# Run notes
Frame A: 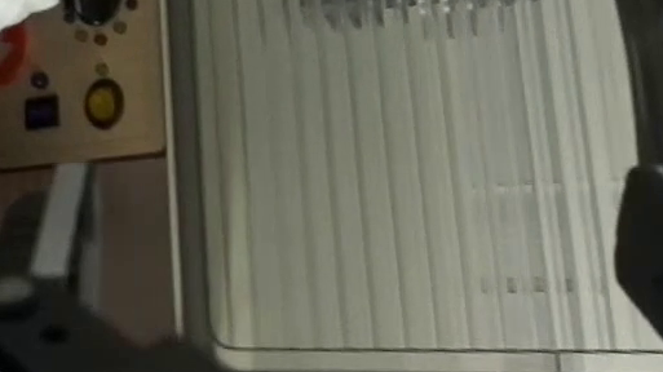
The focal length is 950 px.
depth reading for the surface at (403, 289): 38 cm
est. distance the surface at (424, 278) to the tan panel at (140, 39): 16 cm
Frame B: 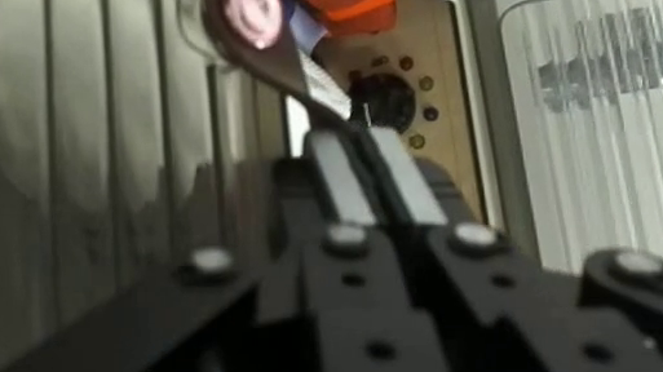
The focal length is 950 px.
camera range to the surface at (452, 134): 37 cm
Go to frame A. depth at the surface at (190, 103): 40 cm
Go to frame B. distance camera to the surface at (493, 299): 12 cm
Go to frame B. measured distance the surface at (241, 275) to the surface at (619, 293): 5 cm
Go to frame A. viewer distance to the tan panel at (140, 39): 41 cm
